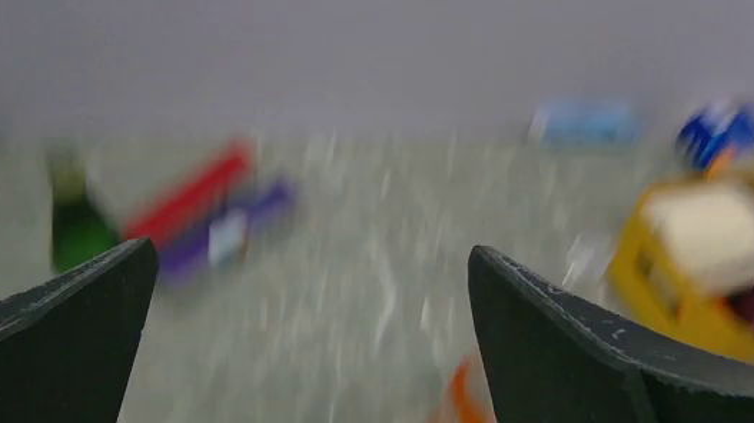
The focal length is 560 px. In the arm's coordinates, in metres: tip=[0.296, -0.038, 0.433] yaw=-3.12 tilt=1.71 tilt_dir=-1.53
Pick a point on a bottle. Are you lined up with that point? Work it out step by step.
Bottle: pixel (83, 233)
Where the gripper would land if it went straight down: below the image
Gap right in the image ≈ -0.174 m
Gap up in the image ≈ 0.228 m
Image right, in the arm's axes = (cos(yaw), sin(yaw)) = (cos(-3.12), sin(-3.12)) = (-1.000, -0.022)
Image up, in the arm's axes = (-sin(yaw), cos(yaw)) = (0.022, -1.000)
Move = gap right × image right + gap up × image up = -0.174 × (-1.000, -0.022) + 0.228 × (0.022, -1.000) = (0.179, -0.224) m
New position = tip + move = (0.296, -0.038) + (0.179, -0.224) = (0.475, -0.262) m
Distance to move = √(0.179² + (-0.224)²) = 0.287 m
Lined up (within 0.02 m)? 0.287 ≥ 0.02, so no
